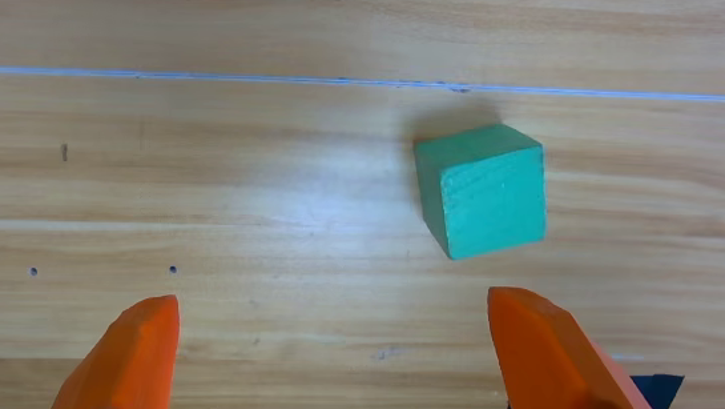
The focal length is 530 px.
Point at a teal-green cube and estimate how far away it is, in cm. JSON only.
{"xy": [482, 179], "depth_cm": 20.0}
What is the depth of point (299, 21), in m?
0.207
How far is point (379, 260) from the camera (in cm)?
25.9
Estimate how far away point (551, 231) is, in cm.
25.6
